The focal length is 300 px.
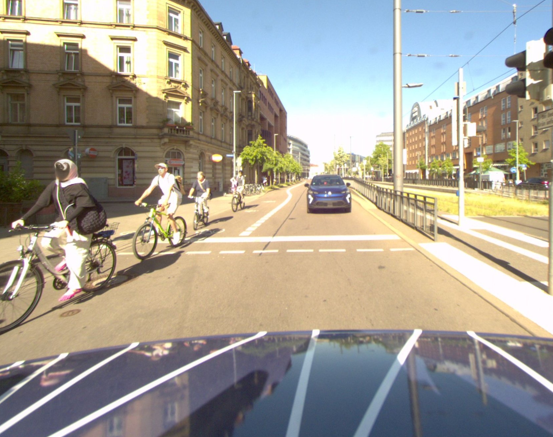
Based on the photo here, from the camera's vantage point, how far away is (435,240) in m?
6.20

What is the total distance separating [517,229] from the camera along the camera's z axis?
325 inches

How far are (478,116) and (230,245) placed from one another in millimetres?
70202

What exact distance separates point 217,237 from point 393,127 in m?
6.78

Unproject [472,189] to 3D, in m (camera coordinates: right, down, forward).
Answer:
(16.37, -2.27, 23.18)

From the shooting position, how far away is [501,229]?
27.2 ft

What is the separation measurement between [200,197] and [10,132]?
21654 millimetres

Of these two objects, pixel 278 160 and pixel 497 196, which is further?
pixel 278 160

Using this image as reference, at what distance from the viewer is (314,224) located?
1032 centimetres

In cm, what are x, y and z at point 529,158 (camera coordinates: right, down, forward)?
(4034, -922, 4238)

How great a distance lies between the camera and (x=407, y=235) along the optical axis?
7694 mm

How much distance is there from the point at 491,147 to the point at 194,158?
57.6 m

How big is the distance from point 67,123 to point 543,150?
57.2 meters

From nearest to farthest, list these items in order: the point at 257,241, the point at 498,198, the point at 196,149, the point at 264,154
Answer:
the point at 257,241
the point at 498,198
the point at 196,149
the point at 264,154

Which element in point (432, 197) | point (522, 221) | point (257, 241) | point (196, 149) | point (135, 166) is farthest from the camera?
point (196, 149)

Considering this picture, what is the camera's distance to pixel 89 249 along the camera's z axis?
14.5ft

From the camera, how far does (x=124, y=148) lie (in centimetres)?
2378

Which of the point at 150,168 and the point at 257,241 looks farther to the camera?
the point at 150,168

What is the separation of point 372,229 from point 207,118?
2331cm

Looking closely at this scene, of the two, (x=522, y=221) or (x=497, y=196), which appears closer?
(x=522, y=221)

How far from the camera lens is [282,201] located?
19292mm

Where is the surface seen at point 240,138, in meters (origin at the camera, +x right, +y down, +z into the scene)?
(-4.45, -10.24, 38.61)

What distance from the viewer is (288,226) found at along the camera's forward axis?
10.0 meters
